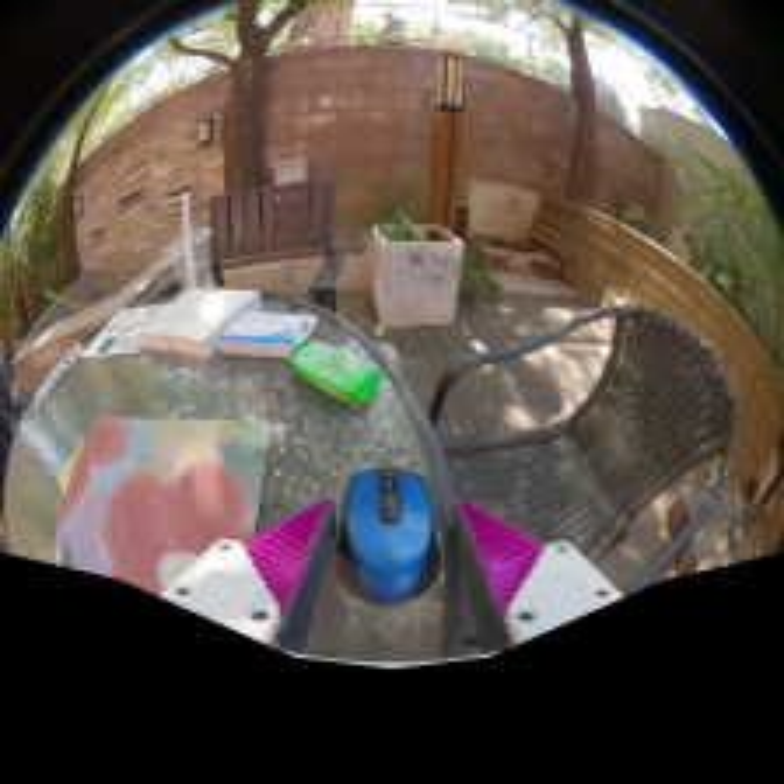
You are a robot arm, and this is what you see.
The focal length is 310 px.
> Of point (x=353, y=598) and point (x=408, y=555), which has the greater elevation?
point (x=408, y=555)
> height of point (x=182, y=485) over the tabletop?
about 0.0 inches
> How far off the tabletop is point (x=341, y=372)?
about 0.6 inches
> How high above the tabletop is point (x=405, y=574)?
about 1.1 inches
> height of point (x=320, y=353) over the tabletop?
about 0.7 inches
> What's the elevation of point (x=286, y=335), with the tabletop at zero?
about 0.6 inches
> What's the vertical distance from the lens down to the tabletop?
about 7.6 inches
